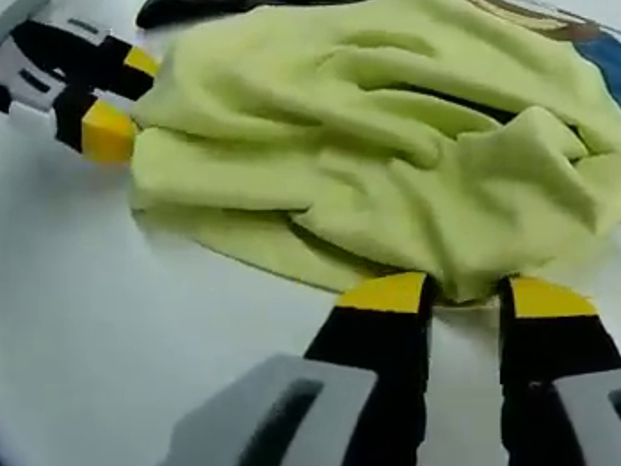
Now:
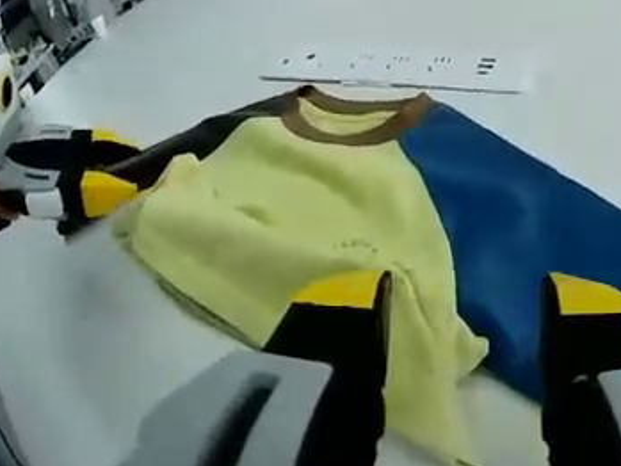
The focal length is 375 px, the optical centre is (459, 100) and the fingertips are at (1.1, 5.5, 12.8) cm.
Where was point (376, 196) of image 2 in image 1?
[558, 69]
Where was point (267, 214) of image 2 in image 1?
[442, 53]
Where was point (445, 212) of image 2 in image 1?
out of view
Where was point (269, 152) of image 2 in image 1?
[446, 12]
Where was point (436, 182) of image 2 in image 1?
[612, 78]
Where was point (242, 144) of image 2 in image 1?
[415, 0]
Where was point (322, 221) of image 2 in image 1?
[501, 73]
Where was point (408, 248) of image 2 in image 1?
[589, 110]
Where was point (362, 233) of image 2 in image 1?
[540, 93]
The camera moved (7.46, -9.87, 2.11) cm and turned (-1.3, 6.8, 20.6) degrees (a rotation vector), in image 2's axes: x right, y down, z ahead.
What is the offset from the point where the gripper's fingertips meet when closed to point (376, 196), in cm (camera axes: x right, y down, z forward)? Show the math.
Match in image 1: (558, 69)
Lens distortion: small
With the camera's turn undone = (558, 69) rotated by (1.3, -6.8, -20.6) degrees = (495, 37)
Shift in y = 37 − 196 = -159 px
Pixels from centre = 37 − 100 = -63 px
Depth = (focal length × move down − pixels from centre × move ahead) / shift = (375 × (-9.87) − (-63) × 2.11) / (-159) = (-3701.25 − (-132.93)) / (-159) = -3568.32 / (-159) = 22.4 cm
Right of the camera ≈ -5.2 cm
Down from the camera ≈ 6.0 cm
From the fingertips = (right, down, depth) − fingertips = (-5.2, 6.0, 22.4) − (1.1, 5.5, 12.8) = (-6.3, 0.5, 9.6) cm
Would closing now pinch that exact spot? no
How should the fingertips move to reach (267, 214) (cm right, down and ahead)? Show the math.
Match in image 1: (442, 53)
Lens distortion: too large to triangulate
Depth by eye ≈ 21.5 cm
Right of the camera ≈ -12.6 cm
Down from the camera ≈ 7.5 cm
From the fingertips = (right, down, depth) − fingertips = (-12.6, 7.5, 21.5) − (1.1, 5.5, 12.8) = (-13.7, 2.0, 8.7) cm
Would closing now pinch that exact spot? no
